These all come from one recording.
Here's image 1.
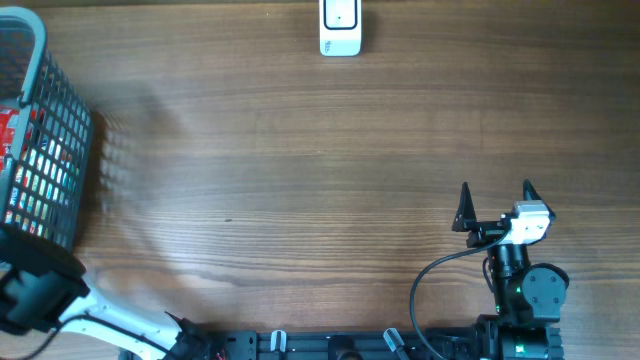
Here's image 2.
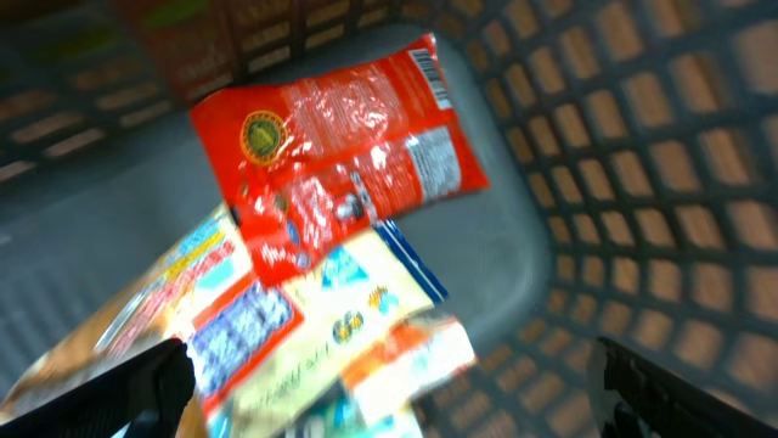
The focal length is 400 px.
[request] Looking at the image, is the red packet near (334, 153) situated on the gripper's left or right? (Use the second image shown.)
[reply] left
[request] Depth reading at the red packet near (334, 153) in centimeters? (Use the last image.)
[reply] 22.1 cm
